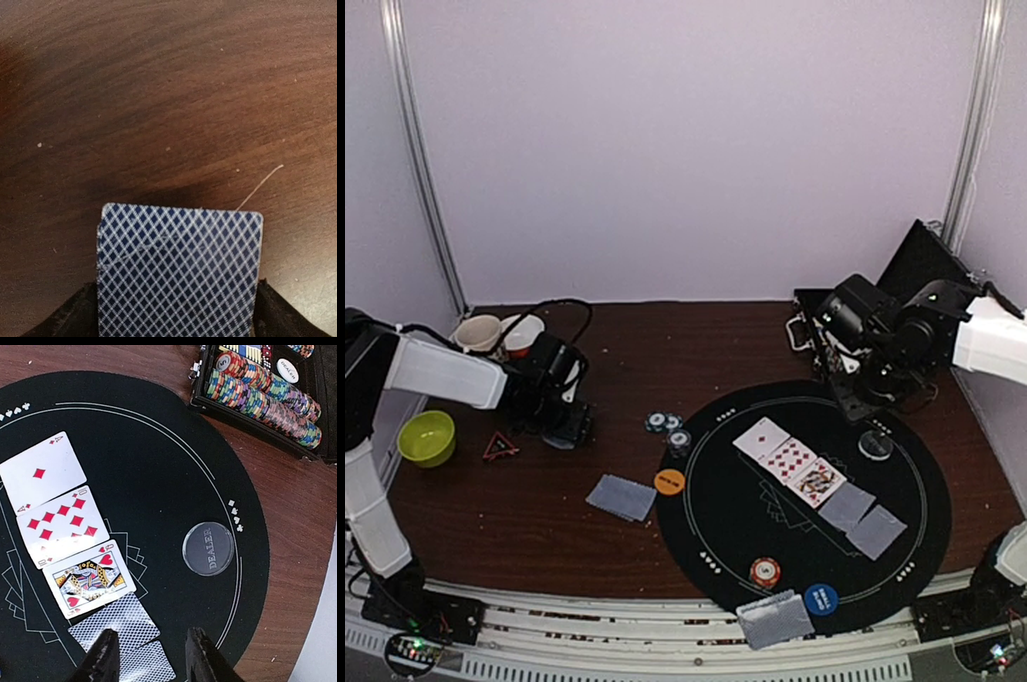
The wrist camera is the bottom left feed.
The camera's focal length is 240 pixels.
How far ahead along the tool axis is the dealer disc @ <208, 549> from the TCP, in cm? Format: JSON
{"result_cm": 15.7}

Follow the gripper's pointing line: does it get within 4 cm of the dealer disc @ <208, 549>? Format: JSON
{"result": false}

